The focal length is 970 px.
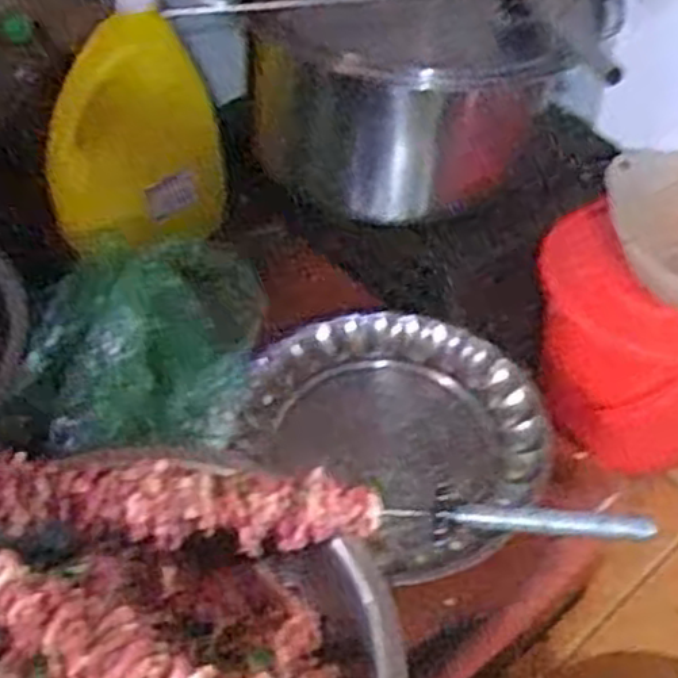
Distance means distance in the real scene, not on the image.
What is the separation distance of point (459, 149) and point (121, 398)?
1.452 ft

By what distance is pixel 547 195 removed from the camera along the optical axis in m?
1.119

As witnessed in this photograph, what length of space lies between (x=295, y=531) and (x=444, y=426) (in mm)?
280

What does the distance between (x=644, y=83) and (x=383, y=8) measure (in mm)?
587

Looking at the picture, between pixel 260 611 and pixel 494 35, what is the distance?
0.642 metres

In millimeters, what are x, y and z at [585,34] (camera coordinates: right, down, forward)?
(250, -309, 980)

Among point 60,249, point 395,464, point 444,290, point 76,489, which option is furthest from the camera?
point 444,290

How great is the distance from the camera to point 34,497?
0.746m

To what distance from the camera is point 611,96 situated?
4.769 feet

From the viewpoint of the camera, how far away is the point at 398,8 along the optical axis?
3.309 feet

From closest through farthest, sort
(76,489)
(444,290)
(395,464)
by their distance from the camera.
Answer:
(76,489)
(395,464)
(444,290)

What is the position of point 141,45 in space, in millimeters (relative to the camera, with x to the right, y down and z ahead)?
(-195, -291, 973)

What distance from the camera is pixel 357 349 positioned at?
1041 mm

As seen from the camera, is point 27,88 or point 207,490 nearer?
point 207,490

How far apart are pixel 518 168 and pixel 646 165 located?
0.458 ft

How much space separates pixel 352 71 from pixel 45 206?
1.273ft

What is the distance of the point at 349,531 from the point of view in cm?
76.1

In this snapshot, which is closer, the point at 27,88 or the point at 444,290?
the point at 27,88

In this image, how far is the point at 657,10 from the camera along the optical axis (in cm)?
126.1

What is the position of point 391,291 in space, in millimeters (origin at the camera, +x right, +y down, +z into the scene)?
(67, -60, 1230)

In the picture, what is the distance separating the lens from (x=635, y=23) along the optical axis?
1253 mm

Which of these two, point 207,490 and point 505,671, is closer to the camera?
point 207,490

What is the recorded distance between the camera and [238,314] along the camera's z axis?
40.49 inches
